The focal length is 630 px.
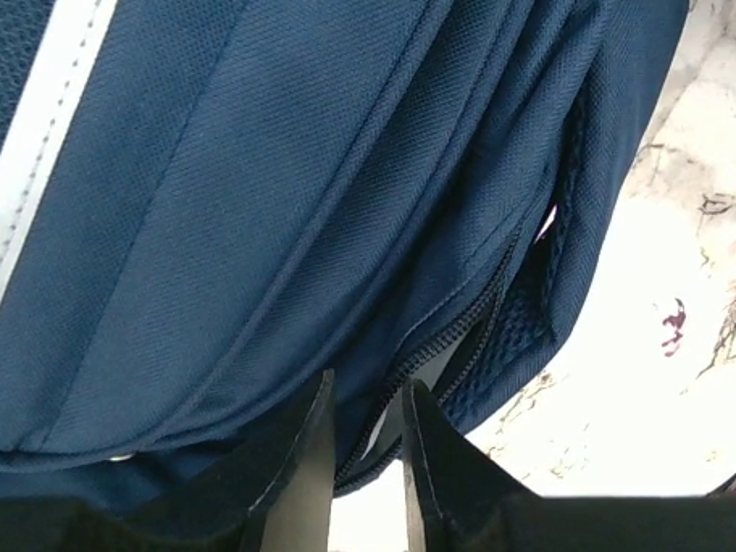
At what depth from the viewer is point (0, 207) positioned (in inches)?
5.03

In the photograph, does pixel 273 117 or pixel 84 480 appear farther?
pixel 84 480

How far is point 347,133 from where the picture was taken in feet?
0.44

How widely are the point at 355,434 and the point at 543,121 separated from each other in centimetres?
9.6

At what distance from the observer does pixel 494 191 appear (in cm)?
15.2

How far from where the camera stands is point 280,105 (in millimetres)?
132

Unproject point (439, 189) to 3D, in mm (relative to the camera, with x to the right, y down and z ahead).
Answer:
(18, -21, 156)

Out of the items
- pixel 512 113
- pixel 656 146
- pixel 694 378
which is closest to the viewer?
pixel 512 113

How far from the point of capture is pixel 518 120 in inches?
5.86

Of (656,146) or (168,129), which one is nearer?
(168,129)

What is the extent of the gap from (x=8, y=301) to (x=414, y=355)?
9.4cm

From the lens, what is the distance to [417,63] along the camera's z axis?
0.13m

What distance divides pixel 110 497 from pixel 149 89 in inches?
4.68

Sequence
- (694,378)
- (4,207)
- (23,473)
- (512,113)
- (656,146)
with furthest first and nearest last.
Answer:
(694,378) → (656,146) → (23,473) → (512,113) → (4,207)

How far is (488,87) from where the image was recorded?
14.4 cm

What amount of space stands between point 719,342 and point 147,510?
242mm

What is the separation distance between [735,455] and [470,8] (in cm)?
24.2

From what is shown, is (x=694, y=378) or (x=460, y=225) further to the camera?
(x=694, y=378)

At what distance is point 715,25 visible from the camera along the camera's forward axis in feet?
0.67

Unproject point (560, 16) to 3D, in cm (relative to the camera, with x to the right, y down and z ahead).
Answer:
(4.3, -5.7, 14.1)

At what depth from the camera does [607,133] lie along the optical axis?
6.11 inches

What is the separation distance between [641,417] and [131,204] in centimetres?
21.6

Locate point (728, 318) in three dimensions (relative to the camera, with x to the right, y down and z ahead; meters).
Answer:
(0.145, 0.017, 0.245)
